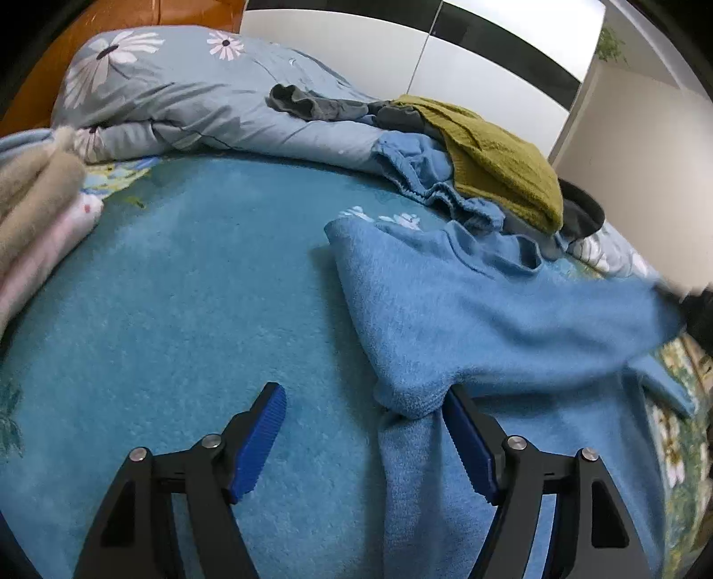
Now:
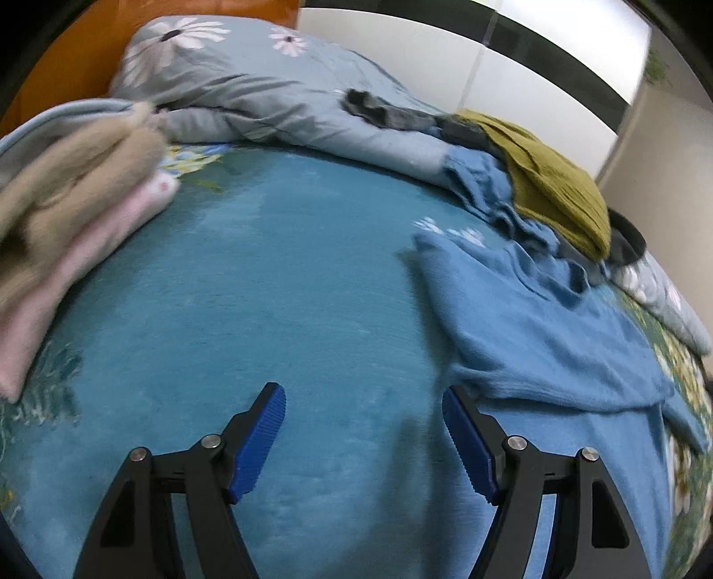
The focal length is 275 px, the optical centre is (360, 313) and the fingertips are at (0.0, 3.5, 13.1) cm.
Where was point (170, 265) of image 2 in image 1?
[90, 288]
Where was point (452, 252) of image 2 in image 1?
[370, 238]
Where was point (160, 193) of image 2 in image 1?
[84, 216]
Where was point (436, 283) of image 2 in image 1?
[348, 274]
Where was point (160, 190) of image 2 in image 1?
[84, 213]
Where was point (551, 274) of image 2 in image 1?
[497, 250]
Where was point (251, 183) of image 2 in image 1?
[173, 194]
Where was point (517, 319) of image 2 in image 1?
[454, 303]
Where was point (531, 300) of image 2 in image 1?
[472, 280]
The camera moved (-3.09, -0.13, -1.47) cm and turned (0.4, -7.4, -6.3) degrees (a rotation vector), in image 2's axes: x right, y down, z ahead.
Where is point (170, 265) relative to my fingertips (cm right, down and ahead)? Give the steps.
Same point in image 1: (90, 288)
Lens distortion: too large to triangulate
Estimated depth ≈ 15.4 cm
Right of the camera ≈ -13.1 cm
Down from the camera ≈ -3.3 cm
Offset = (right, down, depth) - fingertips = (-13.1, -3.3, 15.4) - (0.0, 3.5, 13.1) = (-13.1, -6.8, 2.3) cm
Between the fingers? no
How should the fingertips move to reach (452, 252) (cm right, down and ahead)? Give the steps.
Same point in image 1: (370, 238)
Lens distortion: too large to triangulate
Estimated depth ≈ 19.4 cm
Right of the camera ≈ 6.9 cm
Down from the camera ≈ -4.5 cm
Offset = (right, down, depth) - fingertips = (6.9, -4.5, 19.4) - (0.0, 3.5, 13.1) = (6.9, -8.0, 6.3) cm
Between the fingers? no
